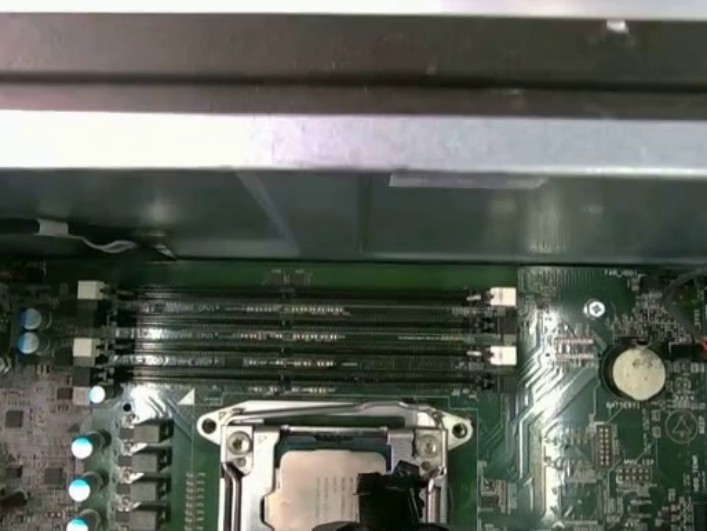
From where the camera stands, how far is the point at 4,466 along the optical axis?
0.667 ft

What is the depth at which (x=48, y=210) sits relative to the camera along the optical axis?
0.15 m

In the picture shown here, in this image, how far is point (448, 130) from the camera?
63 millimetres

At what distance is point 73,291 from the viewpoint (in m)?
0.21

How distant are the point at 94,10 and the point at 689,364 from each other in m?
0.23

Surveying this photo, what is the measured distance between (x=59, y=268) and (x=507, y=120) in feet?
0.66

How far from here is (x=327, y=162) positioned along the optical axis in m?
0.06

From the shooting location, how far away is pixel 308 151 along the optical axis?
0.205 feet

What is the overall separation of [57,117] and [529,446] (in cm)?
19.4

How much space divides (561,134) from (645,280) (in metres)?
0.18

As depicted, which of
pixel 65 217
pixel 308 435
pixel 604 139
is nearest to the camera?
pixel 604 139

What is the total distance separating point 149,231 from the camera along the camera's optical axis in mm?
176

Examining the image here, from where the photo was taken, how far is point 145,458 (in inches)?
7.76

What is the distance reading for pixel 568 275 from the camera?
0.699 ft

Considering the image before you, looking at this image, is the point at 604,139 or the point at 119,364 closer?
the point at 604,139

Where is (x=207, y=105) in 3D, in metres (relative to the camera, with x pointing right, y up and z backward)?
(-0.017, 0.018, -0.063)

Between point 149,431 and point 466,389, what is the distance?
119 mm

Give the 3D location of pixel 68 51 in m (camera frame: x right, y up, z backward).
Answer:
(-0.033, 0.025, -0.063)

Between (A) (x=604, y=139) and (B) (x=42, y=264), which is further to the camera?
(B) (x=42, y=264)

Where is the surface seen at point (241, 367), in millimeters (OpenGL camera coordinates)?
(-42, -39, -207)

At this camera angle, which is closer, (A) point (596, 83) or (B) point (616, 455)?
(A) point (596, 83)

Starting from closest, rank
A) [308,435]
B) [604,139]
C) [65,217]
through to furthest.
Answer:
[604,139] → [65,217] → [308,435]

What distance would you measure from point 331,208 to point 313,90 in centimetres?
7.1
